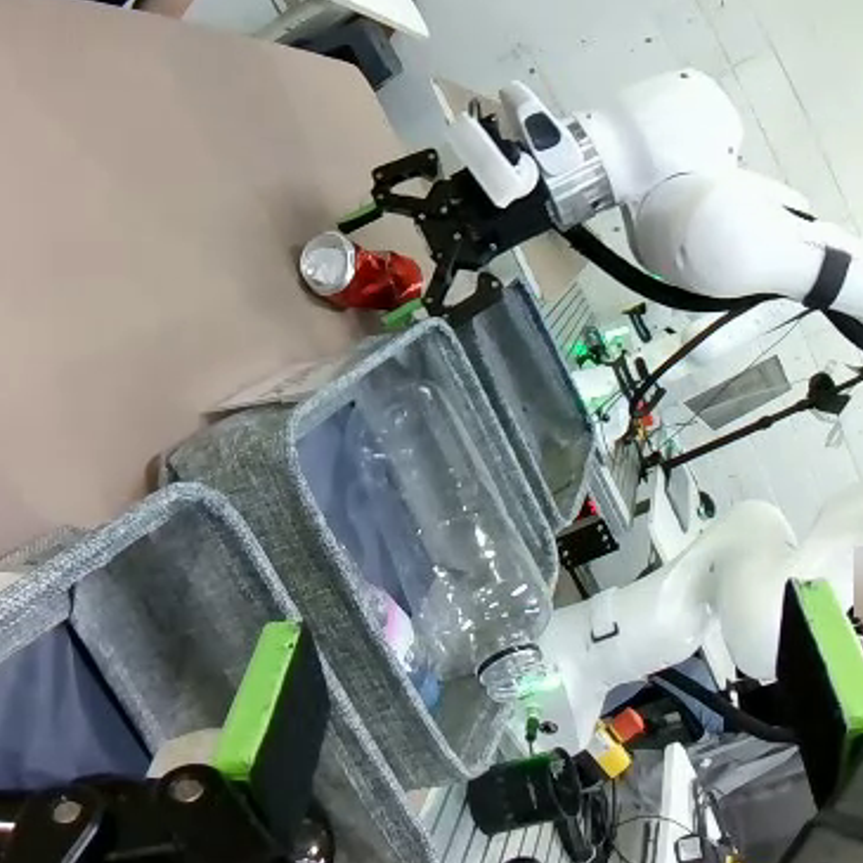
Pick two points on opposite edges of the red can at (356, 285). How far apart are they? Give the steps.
Real size ≈ 4.8 cm
Edge pixels: (350, 306), (369, 250)
Size in the image = sqrt((369 - 350)^2 + (306 - 250)^2) = 59 px
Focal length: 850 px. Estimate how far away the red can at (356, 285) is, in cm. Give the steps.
Depth = focal length * real size / size in the image = 850 * 4.8 / 59 = 69.2 cm
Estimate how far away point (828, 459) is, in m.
3.296
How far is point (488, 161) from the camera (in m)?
0.584
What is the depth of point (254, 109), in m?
0.714
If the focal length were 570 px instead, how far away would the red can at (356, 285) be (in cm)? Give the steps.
Depth = focal length * real size / size in the image = 570 * 4.8 / 59 = 46.4 cm
